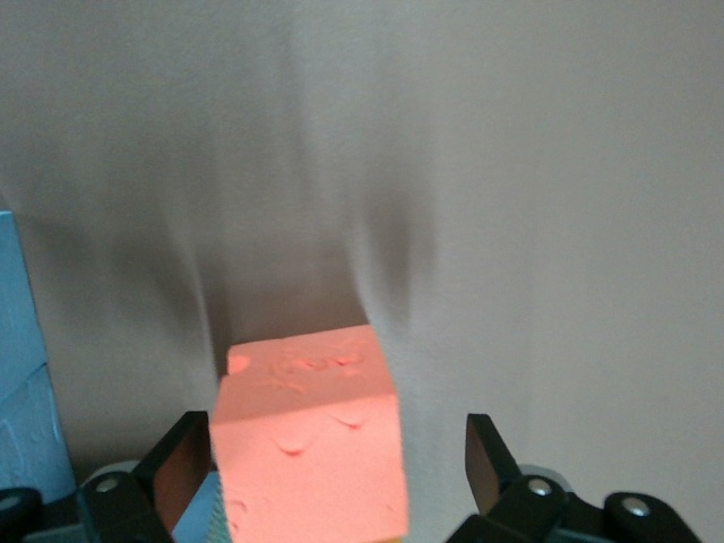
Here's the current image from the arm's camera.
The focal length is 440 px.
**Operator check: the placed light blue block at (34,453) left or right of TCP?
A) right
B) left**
B

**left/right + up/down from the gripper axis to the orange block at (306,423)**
left 0.8 centimeters, then up 2.0 centimeters

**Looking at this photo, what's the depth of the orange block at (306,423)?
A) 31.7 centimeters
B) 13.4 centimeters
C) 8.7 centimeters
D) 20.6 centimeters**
B

